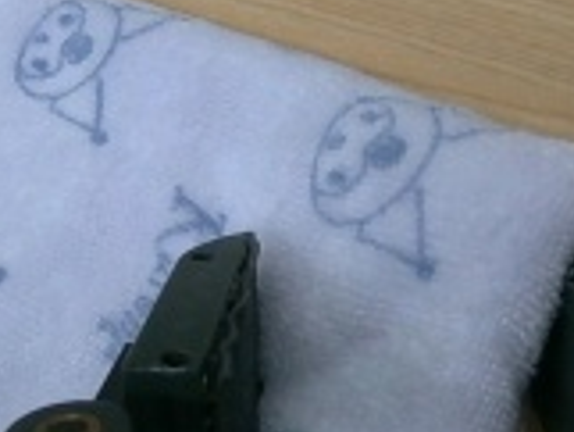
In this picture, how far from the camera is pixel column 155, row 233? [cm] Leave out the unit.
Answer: 10.7
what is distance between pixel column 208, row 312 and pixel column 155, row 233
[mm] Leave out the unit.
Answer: 37
